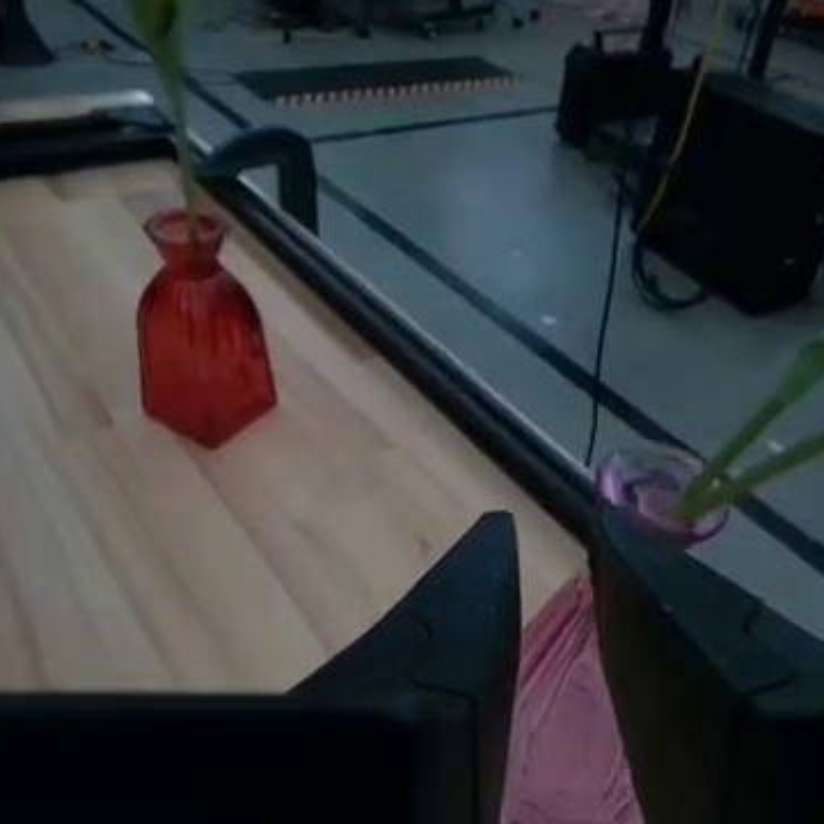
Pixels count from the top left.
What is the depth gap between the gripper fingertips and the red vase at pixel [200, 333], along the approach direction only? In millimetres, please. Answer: 251
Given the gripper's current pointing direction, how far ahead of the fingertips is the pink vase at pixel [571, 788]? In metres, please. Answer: 0.107
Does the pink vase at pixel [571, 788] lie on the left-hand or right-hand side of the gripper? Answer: right
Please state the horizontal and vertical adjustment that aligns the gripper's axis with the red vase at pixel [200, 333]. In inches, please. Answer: 5.9 left, then 1.3 down
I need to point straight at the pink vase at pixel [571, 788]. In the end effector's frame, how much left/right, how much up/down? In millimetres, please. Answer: 18 right, then 163 down
